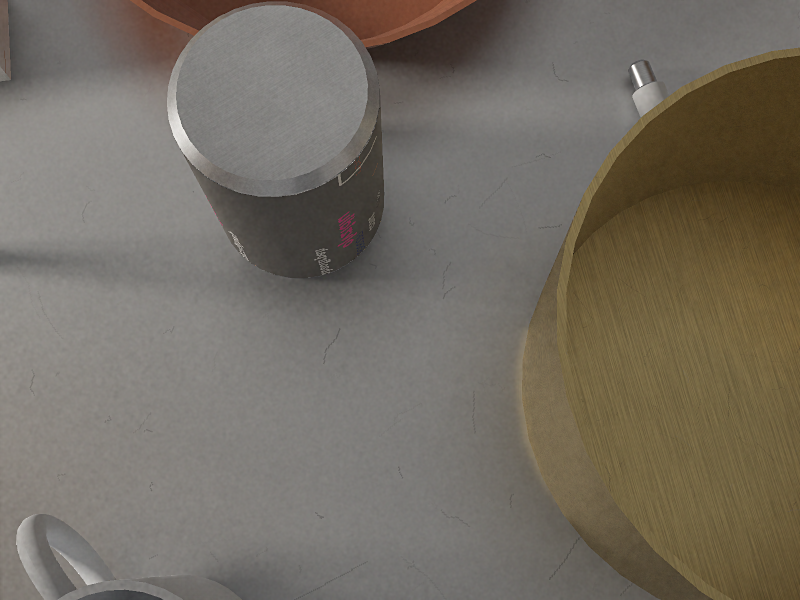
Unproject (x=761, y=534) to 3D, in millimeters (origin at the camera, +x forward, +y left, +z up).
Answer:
(401, -149, -96)

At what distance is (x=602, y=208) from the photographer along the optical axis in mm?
397

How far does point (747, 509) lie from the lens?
404 millimetres

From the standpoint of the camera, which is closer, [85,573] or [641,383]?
[85,573]

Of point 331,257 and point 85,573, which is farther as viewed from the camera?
point 331,257

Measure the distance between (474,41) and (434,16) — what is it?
0.047m

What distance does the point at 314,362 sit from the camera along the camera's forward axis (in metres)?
0.423

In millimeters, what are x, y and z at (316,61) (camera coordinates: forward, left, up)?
(338, 29, 83)

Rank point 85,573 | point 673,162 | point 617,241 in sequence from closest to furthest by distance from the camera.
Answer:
point 85,573 < point 673,162 < point 617,241

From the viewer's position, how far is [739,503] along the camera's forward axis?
40.4cm

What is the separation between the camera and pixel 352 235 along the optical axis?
1.313 ft

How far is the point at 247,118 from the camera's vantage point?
0.333 metres

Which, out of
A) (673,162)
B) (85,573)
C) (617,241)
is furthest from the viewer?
(617,241)

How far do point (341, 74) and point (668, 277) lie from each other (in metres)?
0.179

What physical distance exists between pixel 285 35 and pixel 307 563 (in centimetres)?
21.0

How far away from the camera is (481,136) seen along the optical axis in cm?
45.0

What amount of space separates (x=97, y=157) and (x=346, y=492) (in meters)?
0.190

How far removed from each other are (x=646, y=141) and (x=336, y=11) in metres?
0.181

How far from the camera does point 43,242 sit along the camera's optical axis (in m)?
0.437

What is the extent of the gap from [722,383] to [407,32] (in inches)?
7.90

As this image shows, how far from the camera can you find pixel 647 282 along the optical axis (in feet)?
1.405

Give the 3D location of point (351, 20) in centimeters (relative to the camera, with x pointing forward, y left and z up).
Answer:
(46.1, 2.3, 13.2)
